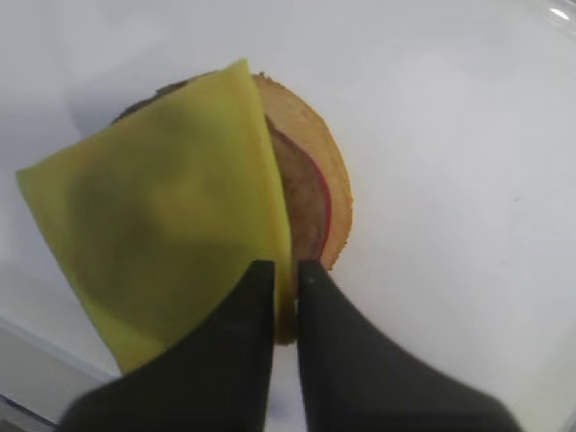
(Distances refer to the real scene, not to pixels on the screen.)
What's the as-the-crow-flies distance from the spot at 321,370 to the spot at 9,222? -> about 18.4 cm
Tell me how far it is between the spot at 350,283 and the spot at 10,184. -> about 15.4 cm
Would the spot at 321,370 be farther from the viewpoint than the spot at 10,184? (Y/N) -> N
